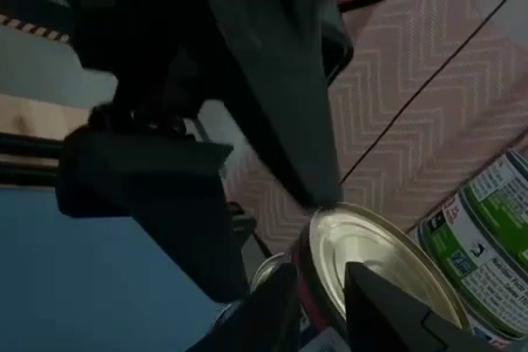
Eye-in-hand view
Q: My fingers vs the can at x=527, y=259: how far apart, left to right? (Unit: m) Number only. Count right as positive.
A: 0.106
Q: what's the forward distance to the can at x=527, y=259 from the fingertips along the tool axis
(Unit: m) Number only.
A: 0.067
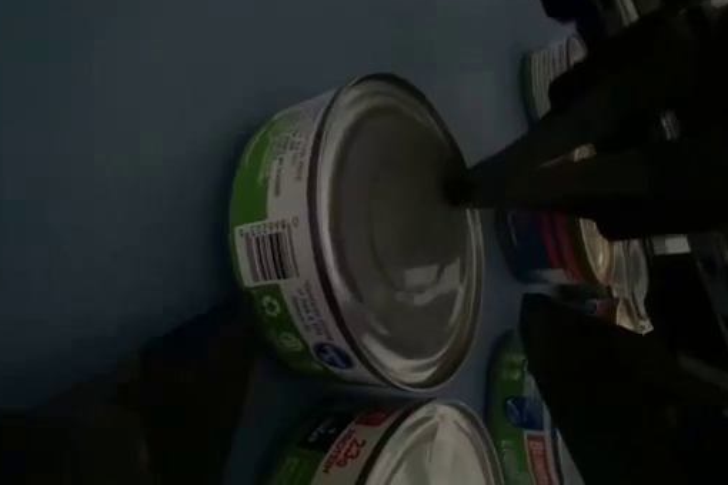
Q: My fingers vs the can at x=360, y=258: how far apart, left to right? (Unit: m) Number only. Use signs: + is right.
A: -0.007
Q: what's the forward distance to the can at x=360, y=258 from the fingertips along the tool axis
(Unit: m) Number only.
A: 0.006
